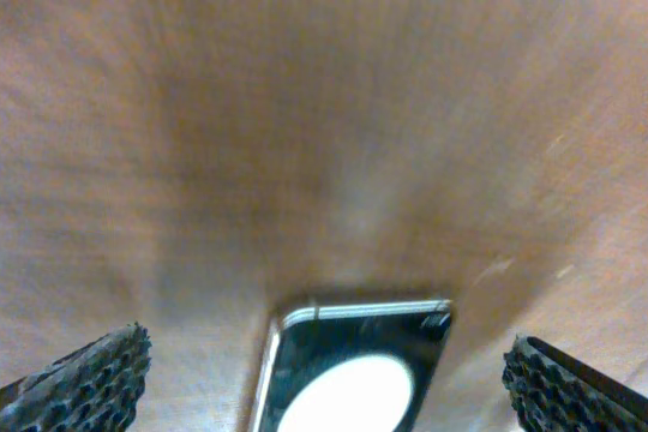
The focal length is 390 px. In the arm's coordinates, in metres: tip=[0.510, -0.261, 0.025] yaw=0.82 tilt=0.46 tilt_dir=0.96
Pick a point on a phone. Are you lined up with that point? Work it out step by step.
Phone: pixel (333, 336)
Where the gripper would land: (290, 293)
Offset right in the image ≈ 0.012 m
Offset up in the image ≈ -0.014 m
Image right, in the arm's axes = (cos(yaw), sin(yaw)) = (cos(0.82), sin(0.82)) = (0.682, 0.731)
Image up, in the arm's axes = (-sin(yaw), cos(yaw)) = (-0.731, 0.682)
Move = offset right × image right + offset up × image up = 0.012 × (0.682, 0.731) + (-0.014) × (-0.731, 0.682) = (0.018, -0.001) m
Target = tip + move = (0.510, -0.261) + (0.018, -0.001) = (0.528, -0.262) m
Length of the move = √(0.018² + (-0.001)²) = 0.018 m
Lined up (within 0.02 m)? 0.018 < 0.02, so yes
